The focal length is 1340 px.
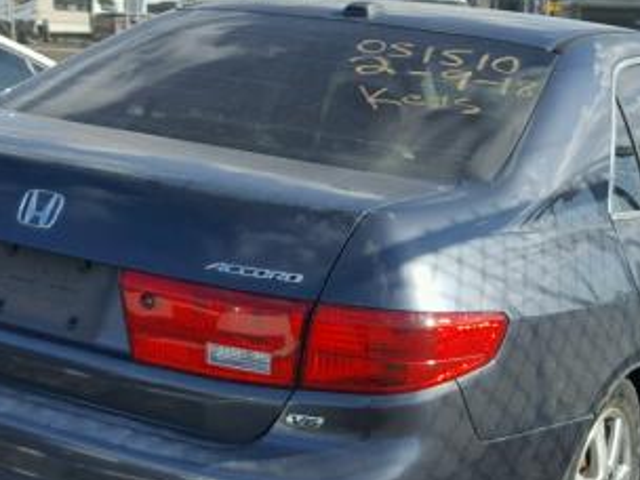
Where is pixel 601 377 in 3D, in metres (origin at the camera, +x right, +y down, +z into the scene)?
(0.71, 0.35, 3.36)

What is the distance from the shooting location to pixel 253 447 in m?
2.84

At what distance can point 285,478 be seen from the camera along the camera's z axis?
2.80 metres

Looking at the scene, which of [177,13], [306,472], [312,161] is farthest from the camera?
[177,13]

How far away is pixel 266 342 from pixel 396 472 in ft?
1.28

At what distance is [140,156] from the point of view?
10.6 feet

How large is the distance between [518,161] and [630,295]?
0.51 m

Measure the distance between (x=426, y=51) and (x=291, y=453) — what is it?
4.82ft

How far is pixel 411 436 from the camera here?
2.82 m

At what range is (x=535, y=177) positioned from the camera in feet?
10.9

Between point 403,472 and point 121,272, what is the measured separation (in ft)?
2.50

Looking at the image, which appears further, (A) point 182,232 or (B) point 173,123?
(B) point 173,123

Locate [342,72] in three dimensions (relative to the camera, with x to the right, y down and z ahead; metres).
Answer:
(0.06, -0.47, 3.78)

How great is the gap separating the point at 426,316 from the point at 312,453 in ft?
1.23

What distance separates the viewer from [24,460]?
304cm

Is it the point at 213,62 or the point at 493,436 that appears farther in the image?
the point at 213,62

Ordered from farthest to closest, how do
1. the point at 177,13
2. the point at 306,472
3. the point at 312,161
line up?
1. the point at 177,13
2. the point at 312,161
3. the point at 306,472

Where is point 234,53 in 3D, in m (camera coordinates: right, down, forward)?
(-0.25, -0.54, 3.99)

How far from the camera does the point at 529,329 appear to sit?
3.08 metres

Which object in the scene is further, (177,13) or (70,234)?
(177,13)

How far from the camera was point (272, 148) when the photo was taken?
137 inches

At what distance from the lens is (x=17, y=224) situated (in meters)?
3.12

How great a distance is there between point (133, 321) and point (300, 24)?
57.2 inches
